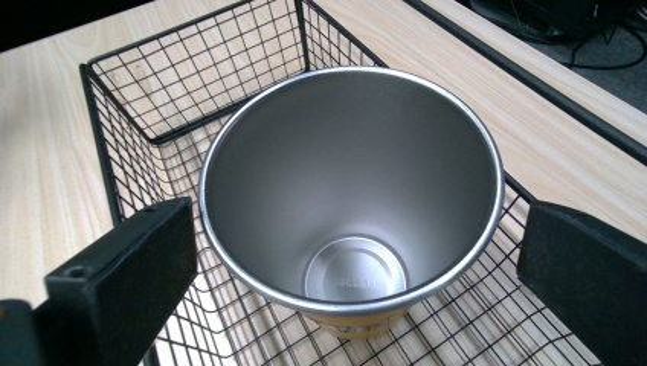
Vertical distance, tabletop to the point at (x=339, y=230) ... 2.1 cm.
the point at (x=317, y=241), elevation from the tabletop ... 2.1 cm.
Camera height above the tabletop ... 19.1 cm.
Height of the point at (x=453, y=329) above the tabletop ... 0.0 cm.
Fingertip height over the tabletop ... 9.2 cm.
